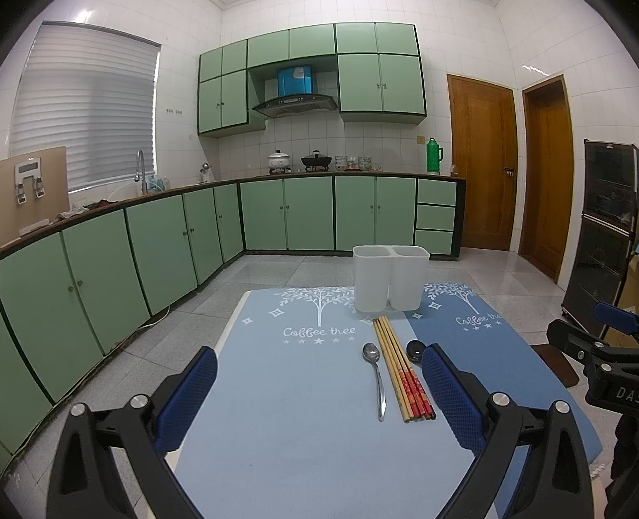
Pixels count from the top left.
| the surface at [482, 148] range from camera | 2.21 m. |
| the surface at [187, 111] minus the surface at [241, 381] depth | 1.76 m. |
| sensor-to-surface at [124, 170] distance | 1.50 m. |
